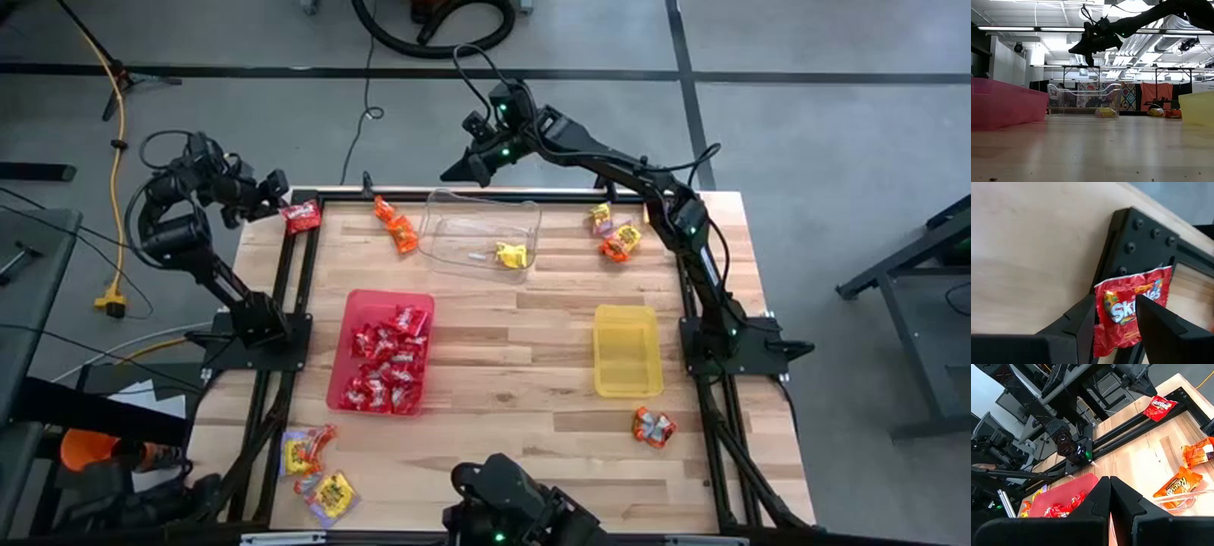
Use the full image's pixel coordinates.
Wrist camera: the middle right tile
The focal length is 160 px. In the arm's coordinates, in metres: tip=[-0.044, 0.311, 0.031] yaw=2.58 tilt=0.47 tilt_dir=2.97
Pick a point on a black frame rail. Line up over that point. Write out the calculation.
Black frame rail: pixel (1136, 237)
Where the gripper would land: (1108, 297)
Gap right in the picture: about 0.029 m
Gap up in the picture: about 0.043 m
Picture right, in the arm's axes = (cos(yaw), sin(yaw)) = (cos(2.58), sin(2.58)) = (-0.846, 0.533)
Picture up, in the arm's axes = (-sin(yaw), cos(yaw)) = (-0.533, -0.846)
Move = gap right * picture right + gap up * picture up = 0.029 * (-0.846, 0.533) + 0.043 * (-0.533, -0.846) = (-0.047, -0.021) m
New position = tip + move = (-0.044, 0.311) + (-0.047, -0.021) = (-0.091, 0.290) m
Distance to move = sqrt((-0.047)^2 + (-0.021)^2) = 0.051 m
Lined up before the move (within 0.02 m)? 0.051 >= 0.02, so no
